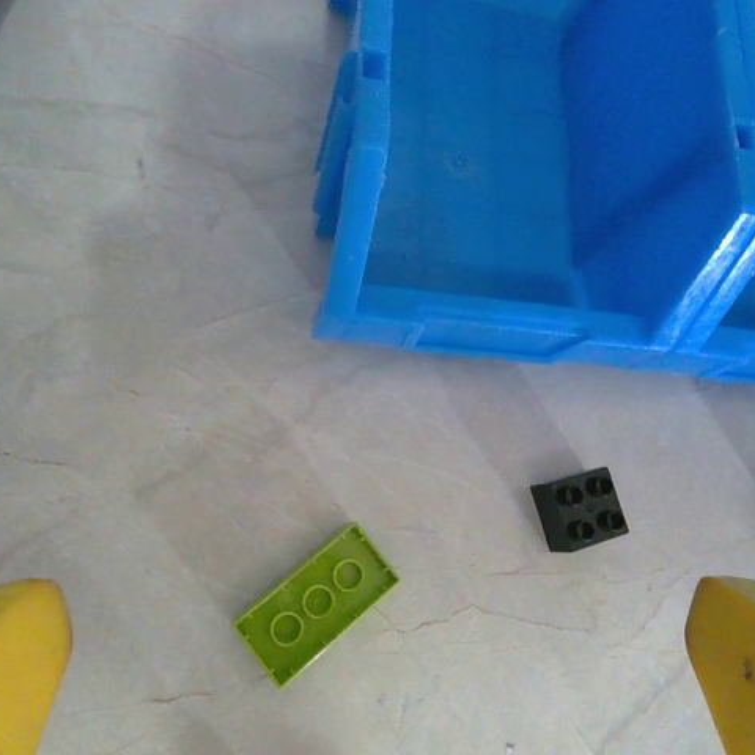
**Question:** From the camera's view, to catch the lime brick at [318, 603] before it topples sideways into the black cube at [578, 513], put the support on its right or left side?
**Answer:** Right

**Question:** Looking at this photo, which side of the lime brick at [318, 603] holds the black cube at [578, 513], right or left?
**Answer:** Right

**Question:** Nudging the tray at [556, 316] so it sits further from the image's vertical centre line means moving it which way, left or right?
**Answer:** Right

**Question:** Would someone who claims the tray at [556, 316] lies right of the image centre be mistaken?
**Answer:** No

